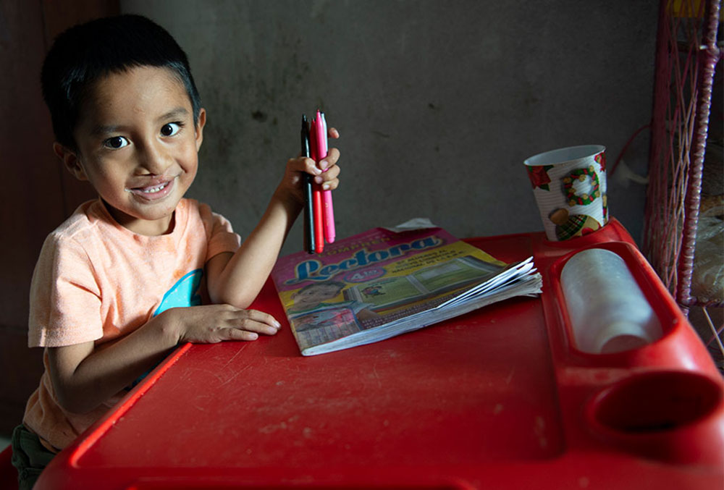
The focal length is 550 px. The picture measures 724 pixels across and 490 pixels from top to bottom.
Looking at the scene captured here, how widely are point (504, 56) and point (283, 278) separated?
66cm

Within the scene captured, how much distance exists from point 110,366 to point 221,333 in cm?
16

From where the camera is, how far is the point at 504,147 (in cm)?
121

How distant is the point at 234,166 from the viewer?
141 centimetres

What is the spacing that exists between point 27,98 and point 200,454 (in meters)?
1.32

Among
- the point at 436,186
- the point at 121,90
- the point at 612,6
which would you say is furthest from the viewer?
the point at 436,186

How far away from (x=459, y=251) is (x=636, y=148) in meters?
0.52

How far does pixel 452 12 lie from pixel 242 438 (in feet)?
3.28

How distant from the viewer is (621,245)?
701 mm

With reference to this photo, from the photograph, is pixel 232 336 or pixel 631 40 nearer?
pixel 232 336

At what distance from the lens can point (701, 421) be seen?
0.35 m

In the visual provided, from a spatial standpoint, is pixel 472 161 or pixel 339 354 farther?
pixel 472 161

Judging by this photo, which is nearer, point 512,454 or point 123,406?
point 512,454

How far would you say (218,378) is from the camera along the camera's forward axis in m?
0.60

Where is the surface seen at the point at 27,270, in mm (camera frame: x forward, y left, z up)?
(1536, 925, -70)

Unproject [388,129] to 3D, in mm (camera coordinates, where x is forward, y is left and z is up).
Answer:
(1272, -61, 264)

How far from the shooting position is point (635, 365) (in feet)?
1.42

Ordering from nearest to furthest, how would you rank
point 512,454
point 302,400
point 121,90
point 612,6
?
point 512,454 → point 302,400 → point 121,90 → point 612,6

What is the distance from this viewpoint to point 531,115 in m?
1.17

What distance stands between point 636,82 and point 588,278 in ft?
2.22

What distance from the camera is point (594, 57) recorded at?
1106 millimetres

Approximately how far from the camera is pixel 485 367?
53cm

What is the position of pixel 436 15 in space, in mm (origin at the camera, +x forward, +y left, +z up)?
(1174, -159, 486)
